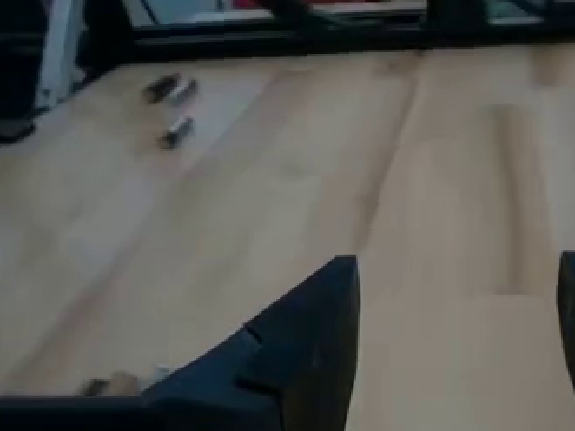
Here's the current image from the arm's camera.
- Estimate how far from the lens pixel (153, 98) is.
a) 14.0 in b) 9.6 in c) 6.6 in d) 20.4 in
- d) 20.4 in
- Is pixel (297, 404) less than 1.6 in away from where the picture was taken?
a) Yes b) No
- b) No
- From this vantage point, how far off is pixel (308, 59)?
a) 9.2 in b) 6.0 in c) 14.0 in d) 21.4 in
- d) 21.4 in
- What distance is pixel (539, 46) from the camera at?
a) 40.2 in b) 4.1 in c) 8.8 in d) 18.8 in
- d) 18.8 in
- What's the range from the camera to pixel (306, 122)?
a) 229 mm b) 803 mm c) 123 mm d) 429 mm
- d) 429 mm
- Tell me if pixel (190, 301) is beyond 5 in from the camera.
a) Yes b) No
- a) Yes
